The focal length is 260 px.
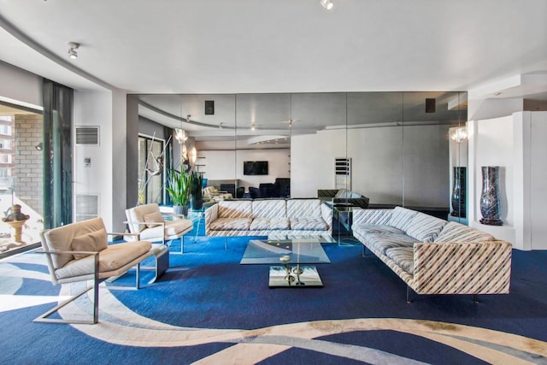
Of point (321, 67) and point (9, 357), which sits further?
point (321, 67)

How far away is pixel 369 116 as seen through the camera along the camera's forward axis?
5.34 metres

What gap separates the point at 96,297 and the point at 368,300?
103 inches

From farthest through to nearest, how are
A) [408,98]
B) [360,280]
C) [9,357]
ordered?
[408,98]
[360,280]
[9,357]

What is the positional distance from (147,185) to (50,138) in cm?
181

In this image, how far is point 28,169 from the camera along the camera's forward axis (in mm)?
4285

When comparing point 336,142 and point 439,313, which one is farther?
point 336,142

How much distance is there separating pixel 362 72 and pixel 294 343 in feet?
13.0

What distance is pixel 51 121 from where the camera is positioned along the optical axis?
14.6ft

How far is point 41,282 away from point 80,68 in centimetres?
314

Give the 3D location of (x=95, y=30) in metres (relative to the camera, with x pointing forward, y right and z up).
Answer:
(2.94, -2.05, 1.75)

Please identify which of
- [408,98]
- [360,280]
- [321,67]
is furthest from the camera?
[408,98]

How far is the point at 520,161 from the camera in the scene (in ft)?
14.4

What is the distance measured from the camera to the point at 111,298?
2.71 metres

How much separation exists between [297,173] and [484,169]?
3481 millimetres

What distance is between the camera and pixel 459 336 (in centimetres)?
209

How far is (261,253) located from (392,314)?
158 centimetres

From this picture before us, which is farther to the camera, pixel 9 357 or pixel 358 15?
pixel 358 15

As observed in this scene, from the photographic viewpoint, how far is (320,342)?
201 cm

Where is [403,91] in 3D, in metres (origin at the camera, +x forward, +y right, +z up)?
(5.17, 2.64, 1.83)

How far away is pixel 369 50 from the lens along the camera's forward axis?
3434 millimetres

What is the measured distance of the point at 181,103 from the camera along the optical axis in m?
5.37

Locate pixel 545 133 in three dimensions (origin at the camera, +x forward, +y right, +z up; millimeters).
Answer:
(4352, 4632, 829)
